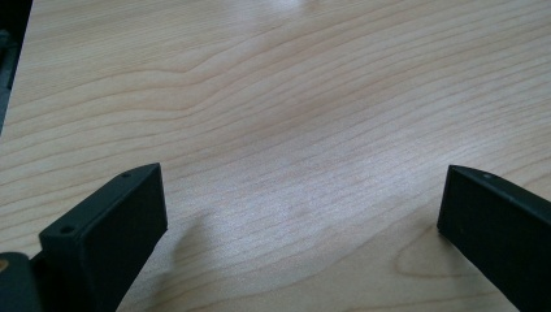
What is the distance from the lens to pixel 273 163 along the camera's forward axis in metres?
0.115

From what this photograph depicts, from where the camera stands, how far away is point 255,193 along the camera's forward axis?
4.30 inches

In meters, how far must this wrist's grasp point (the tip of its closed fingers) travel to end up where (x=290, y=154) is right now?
0.009

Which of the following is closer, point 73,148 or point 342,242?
point 342,242

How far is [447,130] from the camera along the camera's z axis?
115 millimetres

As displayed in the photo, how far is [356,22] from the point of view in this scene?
0.152 metres

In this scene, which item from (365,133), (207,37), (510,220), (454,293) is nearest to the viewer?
(510,220)

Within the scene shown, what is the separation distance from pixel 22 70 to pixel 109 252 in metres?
0.158

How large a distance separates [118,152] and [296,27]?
110 mm

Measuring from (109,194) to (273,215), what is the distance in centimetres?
5.5

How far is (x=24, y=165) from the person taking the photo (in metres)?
0.126

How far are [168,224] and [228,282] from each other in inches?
1.25

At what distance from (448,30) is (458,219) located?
0.110 metres

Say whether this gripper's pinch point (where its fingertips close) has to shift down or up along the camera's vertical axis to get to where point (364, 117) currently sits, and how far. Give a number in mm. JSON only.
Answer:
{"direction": "up", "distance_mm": 24}

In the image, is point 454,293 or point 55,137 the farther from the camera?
point 55,137

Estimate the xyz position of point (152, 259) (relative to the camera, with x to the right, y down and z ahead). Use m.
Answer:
(-0.044, 0.037, 0.100)

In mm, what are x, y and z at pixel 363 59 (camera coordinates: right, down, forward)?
(43, -48, 138)

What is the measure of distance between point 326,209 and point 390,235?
0.023 meters

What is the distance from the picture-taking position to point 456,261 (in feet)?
0.299

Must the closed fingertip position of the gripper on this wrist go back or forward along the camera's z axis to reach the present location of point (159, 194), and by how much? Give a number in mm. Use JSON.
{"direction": "back", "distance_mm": 30}

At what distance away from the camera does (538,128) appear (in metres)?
0.112

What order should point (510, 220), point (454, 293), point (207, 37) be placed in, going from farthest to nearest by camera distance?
point (207, 37), point (454, 293), point (510, 220)

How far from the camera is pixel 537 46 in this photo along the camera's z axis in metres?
0.132

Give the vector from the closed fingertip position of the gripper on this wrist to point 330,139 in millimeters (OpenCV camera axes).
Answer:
(13, -14, 4)

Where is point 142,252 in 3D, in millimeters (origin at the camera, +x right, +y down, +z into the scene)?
(-36, 26, 76)

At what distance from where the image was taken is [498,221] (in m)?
0.067

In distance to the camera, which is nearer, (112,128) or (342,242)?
(342,242)
